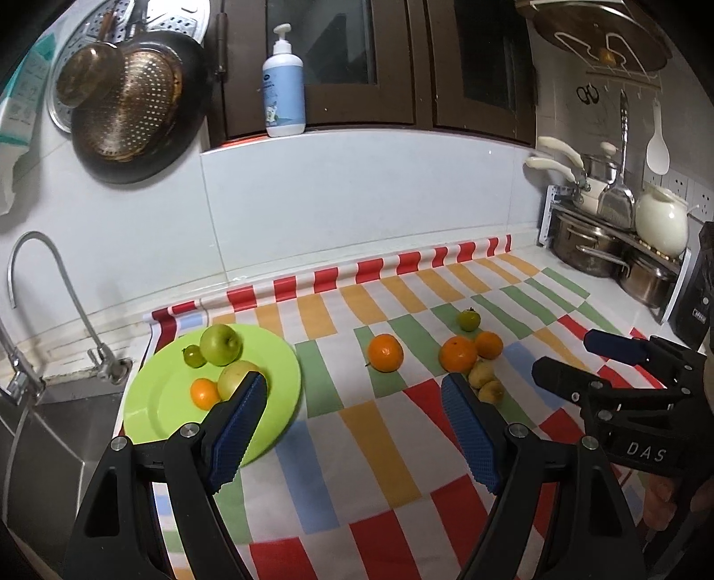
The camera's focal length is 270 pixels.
From the gripper camera's point of view, where exactly is the pale apple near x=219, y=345? Please answer with x, y, z in m using the axes x right, y down, z forward.
(-0.152, 0.048, 0.282)
